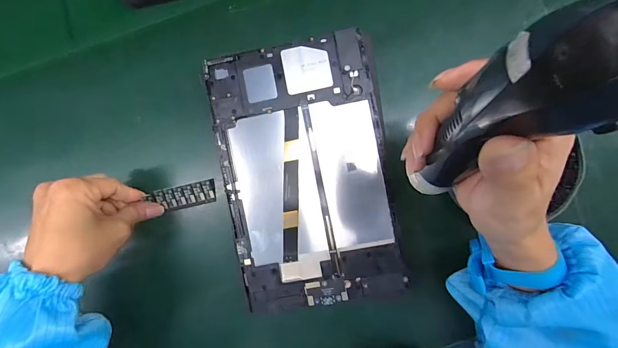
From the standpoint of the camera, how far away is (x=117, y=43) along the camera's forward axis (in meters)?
0.353

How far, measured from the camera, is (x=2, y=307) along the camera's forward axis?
0.233 meters

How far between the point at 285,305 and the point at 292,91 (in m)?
0.200

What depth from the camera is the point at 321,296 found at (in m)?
0.300

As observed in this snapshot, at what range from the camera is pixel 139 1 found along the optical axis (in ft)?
1.063

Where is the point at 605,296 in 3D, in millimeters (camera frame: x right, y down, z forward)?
(188, 78, 206)

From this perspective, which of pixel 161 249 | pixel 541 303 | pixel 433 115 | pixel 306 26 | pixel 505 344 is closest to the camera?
pixel 433 115

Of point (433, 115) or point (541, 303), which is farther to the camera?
point (541, 303)

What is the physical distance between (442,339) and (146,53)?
0.422m

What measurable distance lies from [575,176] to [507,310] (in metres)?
0.148

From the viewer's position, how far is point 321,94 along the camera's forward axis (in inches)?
11.78

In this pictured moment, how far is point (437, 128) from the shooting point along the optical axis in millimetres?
190

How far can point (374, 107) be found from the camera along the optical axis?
294 mm

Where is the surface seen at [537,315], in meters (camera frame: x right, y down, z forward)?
(0.148, 0.092, 0.211)

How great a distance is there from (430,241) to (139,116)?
0.333 m

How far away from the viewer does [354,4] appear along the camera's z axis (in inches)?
12.47

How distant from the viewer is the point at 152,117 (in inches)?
13.80

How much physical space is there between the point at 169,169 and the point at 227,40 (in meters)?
0.150

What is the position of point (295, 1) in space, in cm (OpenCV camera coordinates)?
(-1.3, -17.3, 32.7)

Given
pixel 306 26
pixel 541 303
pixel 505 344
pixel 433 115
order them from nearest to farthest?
pixel 433 115 → pixel 541 303 → pixel 505 344 → pixel 306 26

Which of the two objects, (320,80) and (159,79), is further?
(159,79)

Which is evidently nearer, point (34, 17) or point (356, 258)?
point (356, 258)

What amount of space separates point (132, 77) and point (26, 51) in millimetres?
134
